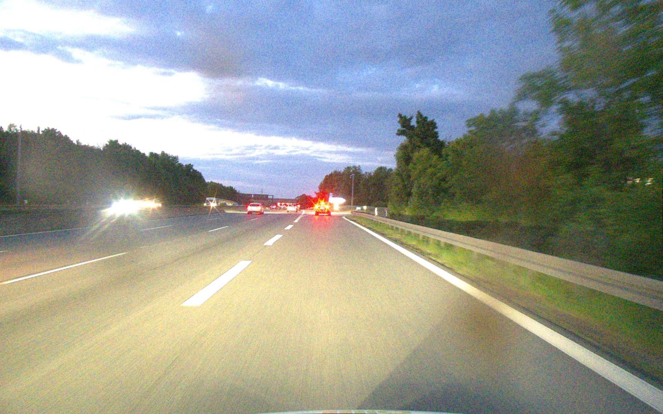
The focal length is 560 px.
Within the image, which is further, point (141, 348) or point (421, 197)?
point (421, 197)

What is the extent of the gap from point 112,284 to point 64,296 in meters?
1.29

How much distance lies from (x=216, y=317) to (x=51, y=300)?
308cm

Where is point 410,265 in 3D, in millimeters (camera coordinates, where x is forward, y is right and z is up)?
(13694, 1799, -1441)

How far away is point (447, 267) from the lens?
1314 centimetres

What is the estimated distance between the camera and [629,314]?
7.10 m

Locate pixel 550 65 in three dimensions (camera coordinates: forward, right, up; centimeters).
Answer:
(1732, 664, 409)

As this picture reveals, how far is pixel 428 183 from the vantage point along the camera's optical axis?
1501 inches

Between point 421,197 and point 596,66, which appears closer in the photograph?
point 596,66

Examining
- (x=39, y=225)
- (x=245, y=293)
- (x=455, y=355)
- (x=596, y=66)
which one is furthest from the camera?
(x=39, y=225)

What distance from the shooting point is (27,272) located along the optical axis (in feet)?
39.3

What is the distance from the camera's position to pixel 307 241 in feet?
71.9

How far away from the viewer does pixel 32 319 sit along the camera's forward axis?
720cm

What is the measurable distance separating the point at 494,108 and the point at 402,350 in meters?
29.1

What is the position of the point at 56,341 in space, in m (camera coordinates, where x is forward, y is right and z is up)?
(6.13, -3.09, -1.44)

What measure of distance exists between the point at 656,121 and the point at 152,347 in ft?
50.3

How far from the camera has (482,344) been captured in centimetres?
602

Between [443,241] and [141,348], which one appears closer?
[141,348]

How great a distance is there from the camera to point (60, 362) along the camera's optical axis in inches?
210

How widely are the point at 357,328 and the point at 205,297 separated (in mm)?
3191

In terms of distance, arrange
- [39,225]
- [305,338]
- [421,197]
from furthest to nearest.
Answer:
[421,197] > [39,225] > [305,338]

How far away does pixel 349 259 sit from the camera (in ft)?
49.2

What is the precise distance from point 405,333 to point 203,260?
9.09 meters
